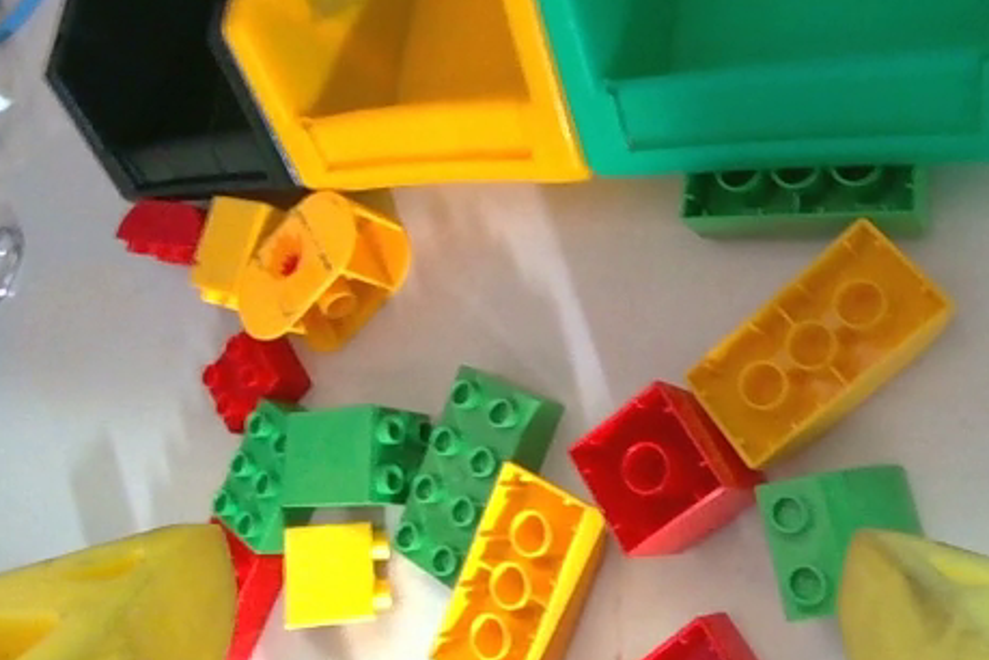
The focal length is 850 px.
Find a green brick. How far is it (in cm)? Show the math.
Pixel: (804, 195)
Endpoints: (681, 202), (927, 199)
Span in the image = √((927 - 681)² + (202 - 199)²) = 246 px
True span ≈ 6.4 cm
Depth = focal length · true span / span in the image = 850 · 6.4 / 246 = 22.1 cm
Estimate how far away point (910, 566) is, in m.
0.080
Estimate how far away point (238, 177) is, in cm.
33.9
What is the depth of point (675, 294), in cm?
26.3
